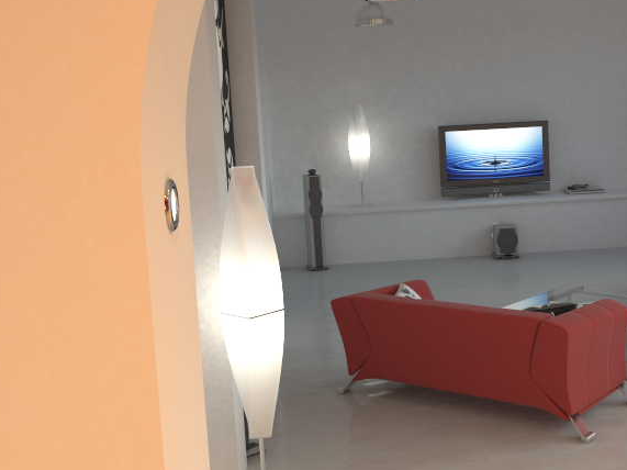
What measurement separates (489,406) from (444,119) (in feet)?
20.4

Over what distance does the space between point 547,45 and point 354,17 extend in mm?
2431

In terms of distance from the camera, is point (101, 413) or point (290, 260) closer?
point (101, 413)

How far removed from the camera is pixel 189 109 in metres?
5.02

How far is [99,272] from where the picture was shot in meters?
1.69

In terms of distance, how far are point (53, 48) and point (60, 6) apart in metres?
0.07

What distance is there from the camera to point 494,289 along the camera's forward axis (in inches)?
386

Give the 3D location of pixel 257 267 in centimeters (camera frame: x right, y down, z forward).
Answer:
(-27, 16, 481)

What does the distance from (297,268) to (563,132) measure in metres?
3.76

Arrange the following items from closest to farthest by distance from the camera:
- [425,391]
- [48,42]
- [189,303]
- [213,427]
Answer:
[48,42]
[189,303]
[213,427]
[425,391]

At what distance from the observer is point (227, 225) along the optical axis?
4.86 metres

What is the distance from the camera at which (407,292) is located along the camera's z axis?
22.1 feet

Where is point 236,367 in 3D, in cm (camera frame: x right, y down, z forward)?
(-38, 66, 496)

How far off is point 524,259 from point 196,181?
691 centimetres

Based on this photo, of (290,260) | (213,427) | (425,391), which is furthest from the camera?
(290,260)

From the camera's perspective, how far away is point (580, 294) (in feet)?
26.5

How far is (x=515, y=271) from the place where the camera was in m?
10.6

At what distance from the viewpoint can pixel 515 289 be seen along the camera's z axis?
32.0ft

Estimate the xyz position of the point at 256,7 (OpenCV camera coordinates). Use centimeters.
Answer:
(-64, -256, 1091)

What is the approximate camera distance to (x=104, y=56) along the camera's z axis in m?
1.63

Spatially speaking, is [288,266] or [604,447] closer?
[604,447]

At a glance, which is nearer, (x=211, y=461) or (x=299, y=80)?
(x=211, y=461)

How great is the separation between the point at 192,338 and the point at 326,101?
33.1ft
